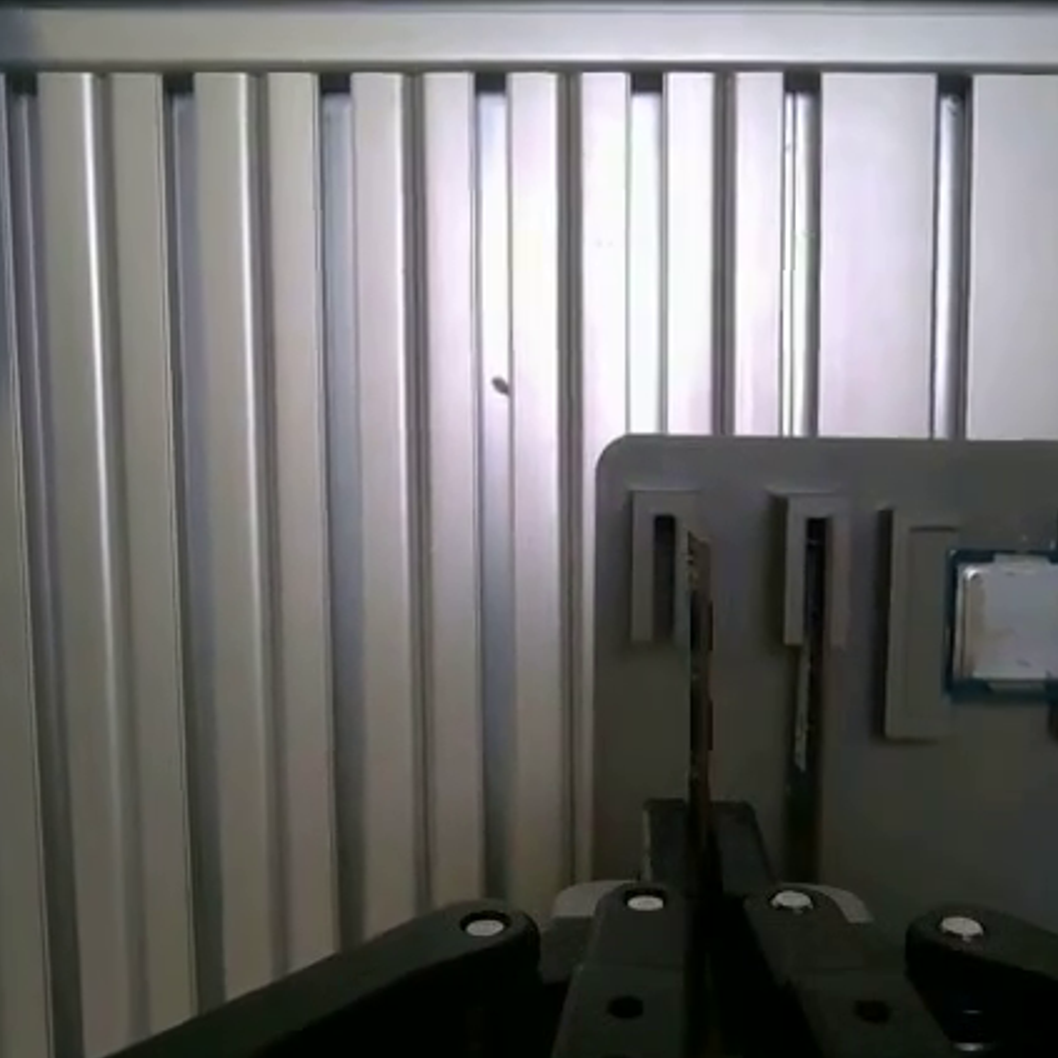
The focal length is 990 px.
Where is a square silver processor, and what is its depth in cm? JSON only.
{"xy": [1019, 601], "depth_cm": 24.1}
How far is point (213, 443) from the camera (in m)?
0.26
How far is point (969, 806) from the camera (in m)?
0.26
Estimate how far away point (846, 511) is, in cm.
23.1
